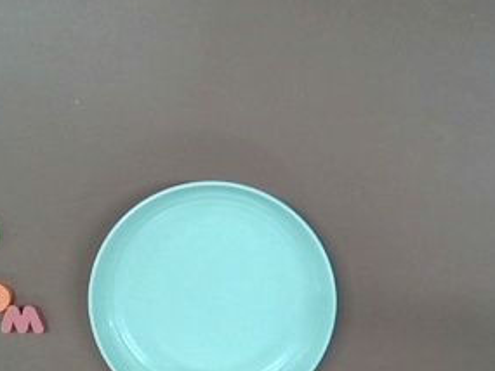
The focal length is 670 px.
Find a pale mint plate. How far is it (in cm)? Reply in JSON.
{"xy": [211, 285], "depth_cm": 55.8}
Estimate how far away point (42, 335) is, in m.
0.57
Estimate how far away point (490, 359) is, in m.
0.58
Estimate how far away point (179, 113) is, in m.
0.54
